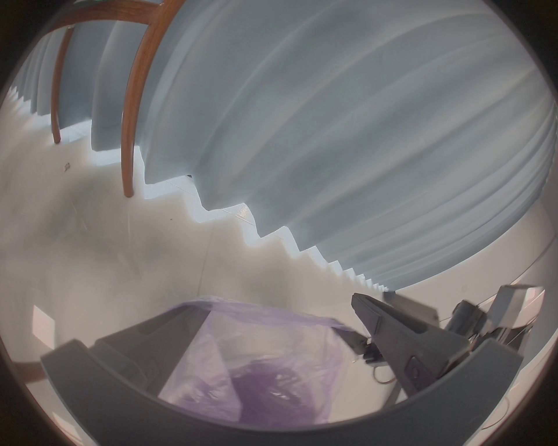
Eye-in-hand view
Operator: If I'm looking through this camera, how far away is point (x=245, y=300)?
A: 405 millimetres
B: 288 millimetres
Robot: A
Operator: Find the depth of point (x=262, y=264).
A: 352 millimetres
B: 518 millimetres
C: 239 millimetres
D: 163 millimetres
Robot: B
Operator: Point (x=207, y=167) is how far from the camera?
A: 245 millimetres
B: 561 millimetres
C: 371 millimetres
Robot: C
Operator: Report the depth value at point (x=268, y=261).
A: 1102 millimetres
B: 545 millimetres
C: 4517 millimetres
D: 2231 millimetres
Robot: B
